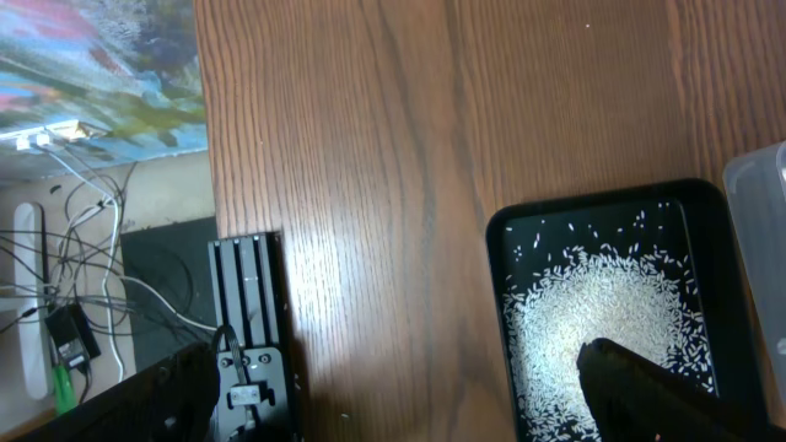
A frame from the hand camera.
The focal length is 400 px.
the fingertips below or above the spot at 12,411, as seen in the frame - Above
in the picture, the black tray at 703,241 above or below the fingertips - Above
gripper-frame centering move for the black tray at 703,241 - Right: 25.5 centimeters, down: 8.7 centimeters
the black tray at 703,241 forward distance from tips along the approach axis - 21.7 centimeters
